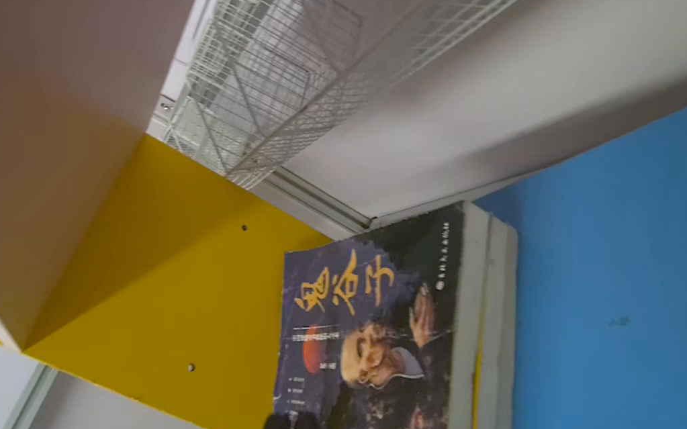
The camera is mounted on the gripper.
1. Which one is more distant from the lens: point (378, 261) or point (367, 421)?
point (378, 261)
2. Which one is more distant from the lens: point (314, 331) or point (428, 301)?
point (314, 331)
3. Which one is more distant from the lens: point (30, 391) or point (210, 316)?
point (30, 391)
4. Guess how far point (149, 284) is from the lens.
~37.0 centimetres
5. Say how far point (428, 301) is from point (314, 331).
~13.2 centimetres
